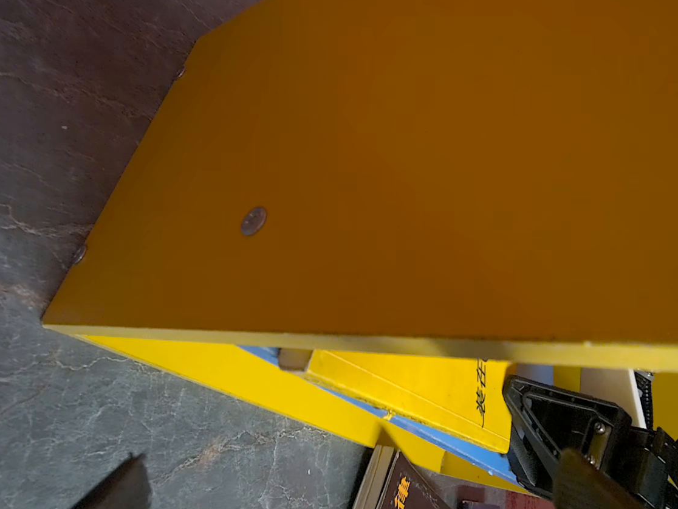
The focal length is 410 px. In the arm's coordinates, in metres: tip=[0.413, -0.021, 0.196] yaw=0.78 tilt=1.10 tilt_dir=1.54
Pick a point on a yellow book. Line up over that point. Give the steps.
Yellow book: at (444, 393)
Spot straight below the gripper: (30, 404)
Error right in the picture ≈ 0.132 m
Error up in the picture ≈ 0.000 m
Picture right, in the arm's axes = (cos(yaw), sin(yaw)) = (cos(0.78), sin(0.78)) = (0.711, 0.703)
Picture up, in the arm's axes = (-sin(yaw), cos(yaw)) = (-0.703, 0.711)
Move = error right × picture right + error up × picture up = 0.132 × (0.711, 0.703) + 0.000 × (-0.703, 0.711) = (0.094, 0.093) m
Goal = tip + move = (0.413, -0.021) + (0.094, 0.093) = (0.507, 0.072) m
Distance to move = √(0.094² + 0.093²) = 0.132 m
Lined up already (within 0.02 m)? 0.132 ≥ 0.02, so no
